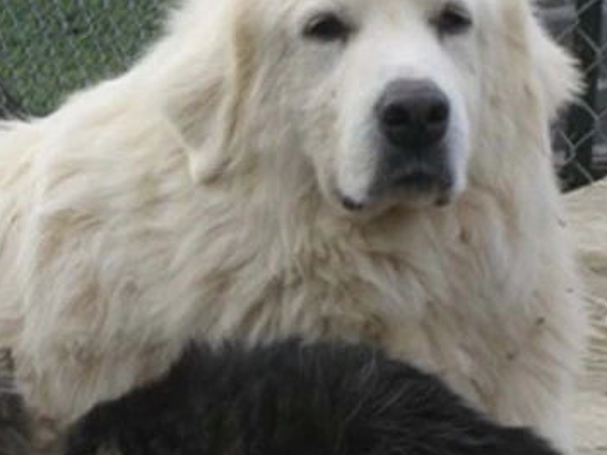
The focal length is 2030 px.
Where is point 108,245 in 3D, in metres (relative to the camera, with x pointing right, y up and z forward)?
(-0.31, -0.03, 3.23)

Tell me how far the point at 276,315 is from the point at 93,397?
1.04 feet

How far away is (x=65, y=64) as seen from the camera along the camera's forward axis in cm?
833

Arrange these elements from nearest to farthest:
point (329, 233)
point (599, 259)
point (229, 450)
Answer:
1. point (229, 450)
2. point (329, 233)
3. point (599, 259)

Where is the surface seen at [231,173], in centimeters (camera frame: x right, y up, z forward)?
(-11, 9, 323)

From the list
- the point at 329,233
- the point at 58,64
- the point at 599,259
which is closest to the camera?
the point at 329,233

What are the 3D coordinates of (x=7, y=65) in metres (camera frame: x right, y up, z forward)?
(-1.21, 0.66, 8.25)

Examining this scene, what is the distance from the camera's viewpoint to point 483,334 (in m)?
3.25

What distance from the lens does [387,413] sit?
8.92 ft

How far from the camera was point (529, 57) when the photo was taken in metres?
3.37

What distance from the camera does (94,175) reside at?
10.8 ft

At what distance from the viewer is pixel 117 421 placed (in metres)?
2.81

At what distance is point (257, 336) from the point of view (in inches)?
124

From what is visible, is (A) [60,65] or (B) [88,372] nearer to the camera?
(B) [88,372]

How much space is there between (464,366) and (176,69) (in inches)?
26.8

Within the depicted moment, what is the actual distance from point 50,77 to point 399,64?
5.15 meters

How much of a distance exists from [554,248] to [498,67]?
12.8 inches

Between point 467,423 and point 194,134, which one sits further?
point 194,134

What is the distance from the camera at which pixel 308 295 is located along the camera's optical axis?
3.17m

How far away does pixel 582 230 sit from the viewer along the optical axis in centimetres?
537

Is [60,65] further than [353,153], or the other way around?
[60,65]

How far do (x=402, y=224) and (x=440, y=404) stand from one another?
49 centimetres

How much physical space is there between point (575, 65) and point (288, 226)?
0.75 metres
